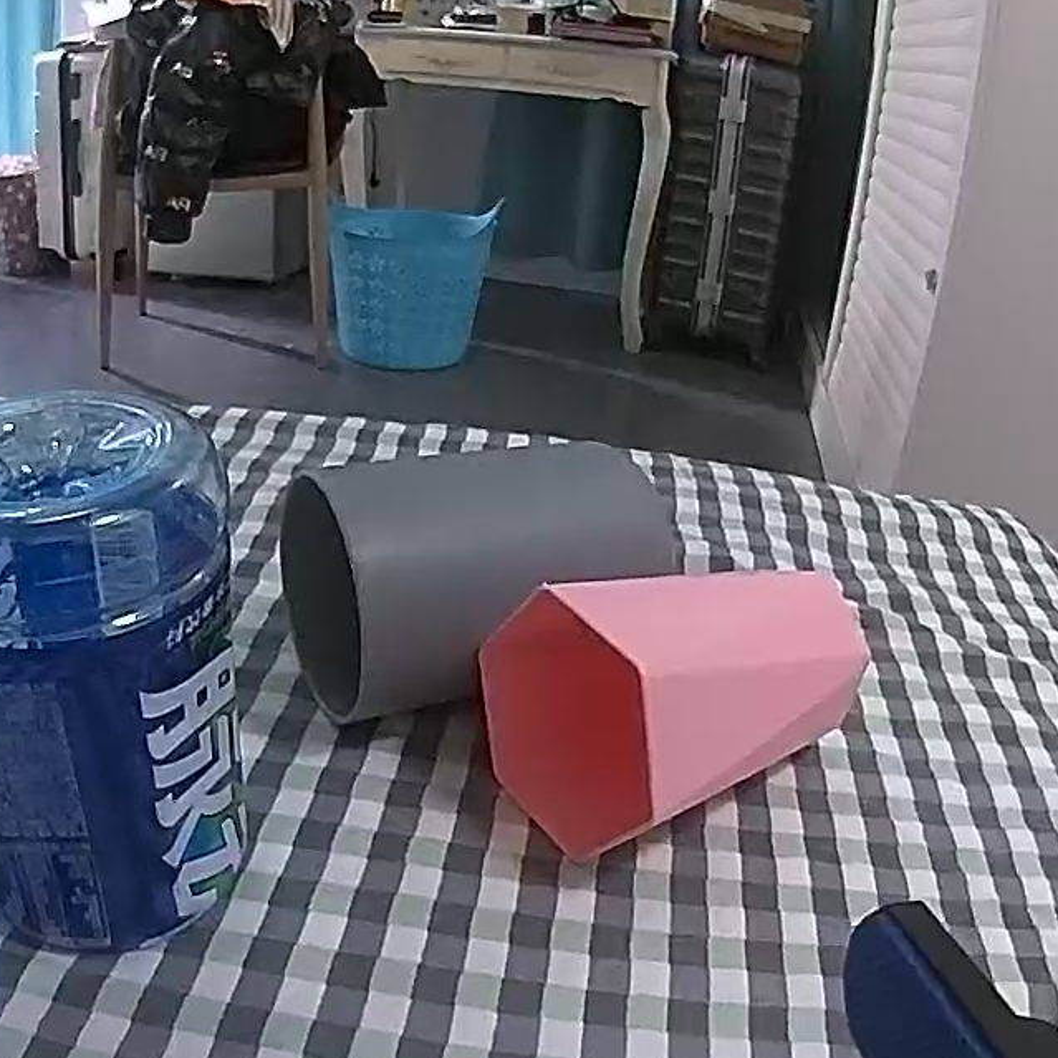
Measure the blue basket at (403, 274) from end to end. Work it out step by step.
Physical span ≈ 33.1 cm
Endpoints: (411, 370), (415, 211)
Apparent span = √((415 − 411)² + (370 − 211)²) = 159 px
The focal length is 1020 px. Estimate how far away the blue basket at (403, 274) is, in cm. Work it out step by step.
Depth = focal length × physical span ÷ apparent span = 1020 × 33.1 ÷ 159 = 212.3 cm
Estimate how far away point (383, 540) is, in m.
0.259
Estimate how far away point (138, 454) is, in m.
0.184
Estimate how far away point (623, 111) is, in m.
2.251
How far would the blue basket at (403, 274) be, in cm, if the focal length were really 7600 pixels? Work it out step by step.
Depth = focal length × physical span ÷ apparent span = 7600 × 33.1 ÷ 159 = 1582.1 cm
